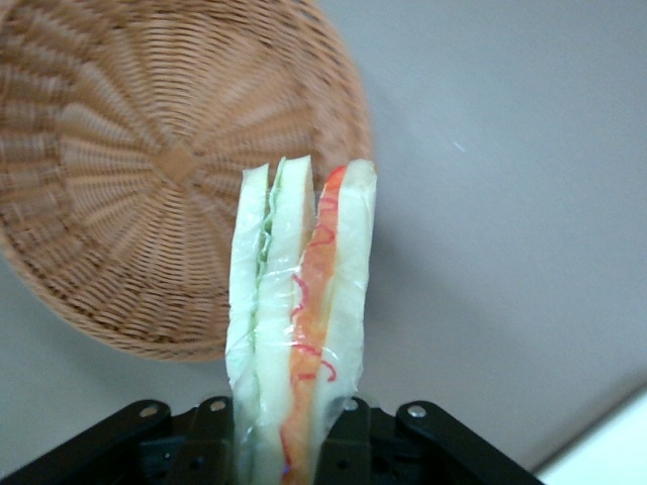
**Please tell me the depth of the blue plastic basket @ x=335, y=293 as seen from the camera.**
blue plastic basket not found

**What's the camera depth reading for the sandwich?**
123 millimeters

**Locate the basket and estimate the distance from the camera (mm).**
x=130, y=172, 314 millimeters

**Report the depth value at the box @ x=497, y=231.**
no box in this image

